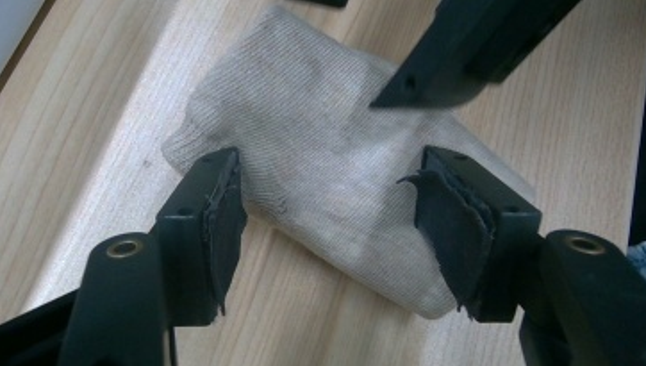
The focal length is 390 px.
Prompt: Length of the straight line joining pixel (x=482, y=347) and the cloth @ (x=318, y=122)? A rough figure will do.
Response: 86 millimetres.

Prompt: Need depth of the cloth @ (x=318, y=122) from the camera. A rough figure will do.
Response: 92 millimetres.

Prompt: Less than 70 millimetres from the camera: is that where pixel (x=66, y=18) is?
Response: No.

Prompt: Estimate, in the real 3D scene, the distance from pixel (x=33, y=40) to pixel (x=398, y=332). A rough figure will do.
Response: 165 millimetres.

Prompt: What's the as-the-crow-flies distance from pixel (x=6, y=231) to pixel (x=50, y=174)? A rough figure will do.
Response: 22 millimetres.

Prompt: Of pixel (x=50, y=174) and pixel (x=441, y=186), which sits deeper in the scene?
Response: Pixel (x=50, y=174).

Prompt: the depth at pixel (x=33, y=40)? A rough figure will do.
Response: 138 millimetres.

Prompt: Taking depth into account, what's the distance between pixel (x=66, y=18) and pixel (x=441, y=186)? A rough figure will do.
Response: 148 millimetres.

